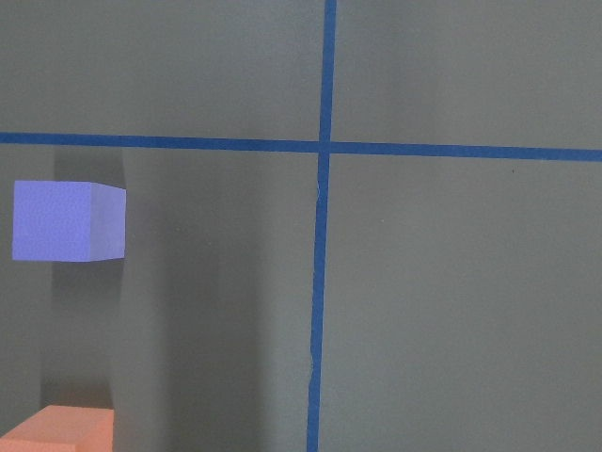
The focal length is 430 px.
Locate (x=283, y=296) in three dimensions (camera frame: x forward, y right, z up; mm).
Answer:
(384, -16, -63)

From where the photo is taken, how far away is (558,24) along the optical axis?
375 mm

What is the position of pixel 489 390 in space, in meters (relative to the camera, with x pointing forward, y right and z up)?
(0.379, 0.165, -0.145)

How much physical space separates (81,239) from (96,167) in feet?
0.294

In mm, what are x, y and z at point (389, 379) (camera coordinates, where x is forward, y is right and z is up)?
(382, 78, -137)

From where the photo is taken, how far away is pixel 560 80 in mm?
375

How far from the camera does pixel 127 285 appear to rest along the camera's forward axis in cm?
38.8

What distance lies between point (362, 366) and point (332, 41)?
287 millimetres

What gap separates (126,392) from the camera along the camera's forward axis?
1.274 feet

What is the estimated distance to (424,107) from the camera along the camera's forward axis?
37.9 centimetres

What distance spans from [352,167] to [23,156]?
29.7 cm

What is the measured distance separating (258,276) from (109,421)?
0.598ft

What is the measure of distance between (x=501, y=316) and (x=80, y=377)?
0.378 m

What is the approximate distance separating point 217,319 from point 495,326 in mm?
244

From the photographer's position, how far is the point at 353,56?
381 mm

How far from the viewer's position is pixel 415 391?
381 millimetres

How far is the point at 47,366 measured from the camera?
1.281ft

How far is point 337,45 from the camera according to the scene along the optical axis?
15.03 inches
